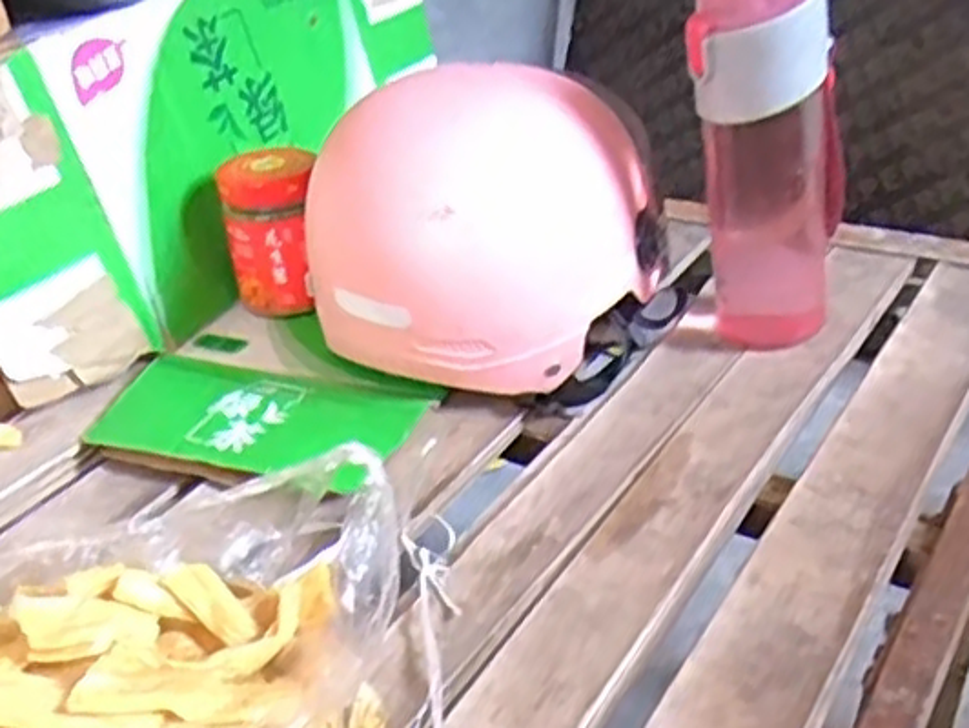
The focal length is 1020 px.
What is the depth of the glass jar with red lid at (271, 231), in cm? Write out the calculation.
Edge pixels: (265, 149), (263, 315)
Real span ≈ 11.7 cm
Span in pixels = √((265 - 263)² + (315 - 149)²) = 166 px
Depth = focal length · real span / span in pixels = 1020 · 11.7 / 166 = 71.9 cm
